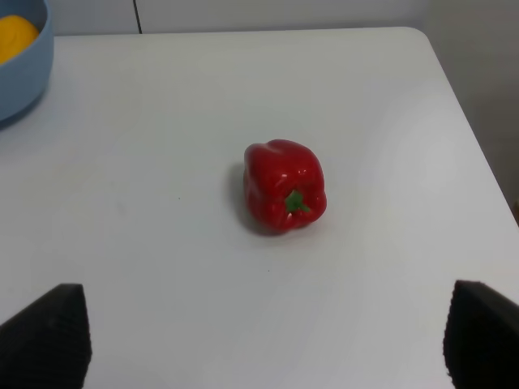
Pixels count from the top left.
Determine the physical width of the bell pepper. Round it. Spell it out.
three inches
Estimate depth: the bell pepper. Round it. Spell it out.
sixteen inches
Please report the distance between the lens and the bowl. Round it. Spell it out.
nineteen inches
What's the depth of the mango in this frame? Round it. Spell it out.
twenty-one inches
